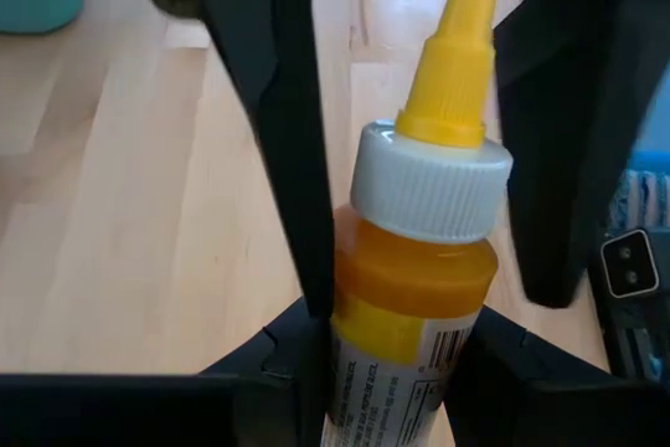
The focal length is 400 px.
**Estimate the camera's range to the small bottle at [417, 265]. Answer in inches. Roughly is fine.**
3

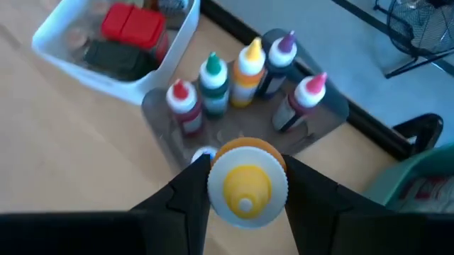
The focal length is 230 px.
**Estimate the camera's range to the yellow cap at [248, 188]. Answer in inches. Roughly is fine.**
3

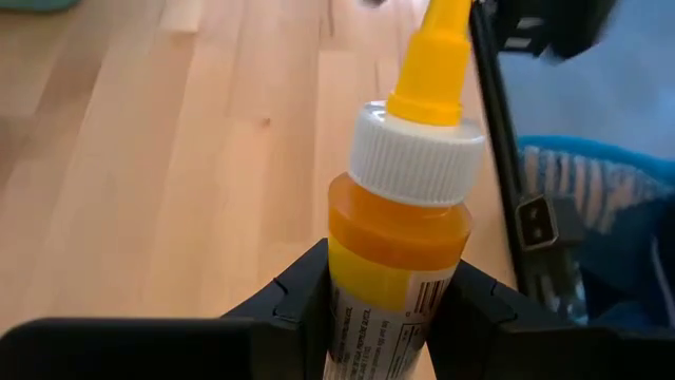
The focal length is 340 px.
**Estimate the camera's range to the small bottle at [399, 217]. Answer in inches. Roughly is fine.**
3

